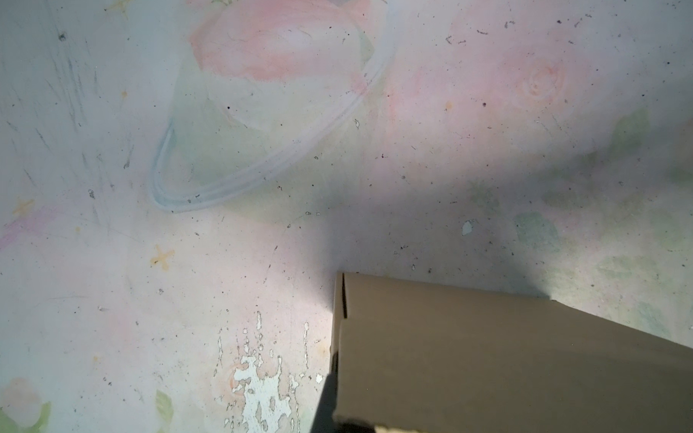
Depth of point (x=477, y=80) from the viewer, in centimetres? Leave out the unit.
25.1

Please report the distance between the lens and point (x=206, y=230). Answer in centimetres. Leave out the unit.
24.1

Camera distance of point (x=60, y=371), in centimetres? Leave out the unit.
23.4

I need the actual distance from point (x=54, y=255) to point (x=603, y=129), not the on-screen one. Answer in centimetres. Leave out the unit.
53.1

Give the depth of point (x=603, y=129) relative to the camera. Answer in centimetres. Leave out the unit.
25.2

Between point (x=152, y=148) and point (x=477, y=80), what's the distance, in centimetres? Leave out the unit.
30.9

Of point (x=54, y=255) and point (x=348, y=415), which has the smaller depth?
point (x=348, y=415)

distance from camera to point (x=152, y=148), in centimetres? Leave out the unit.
24.2

